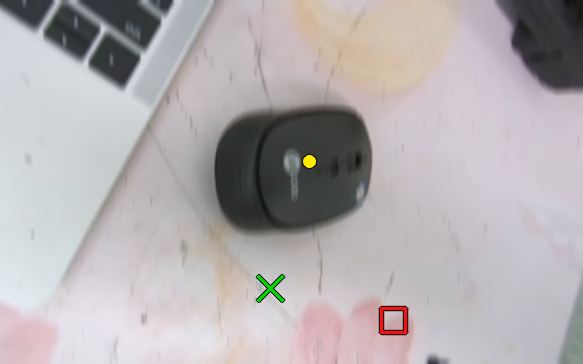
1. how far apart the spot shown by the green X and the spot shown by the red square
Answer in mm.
About 103 mm.
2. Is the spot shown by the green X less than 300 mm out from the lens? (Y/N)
Y
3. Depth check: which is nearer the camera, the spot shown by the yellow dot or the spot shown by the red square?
It's the spot shown by the yellow dot.
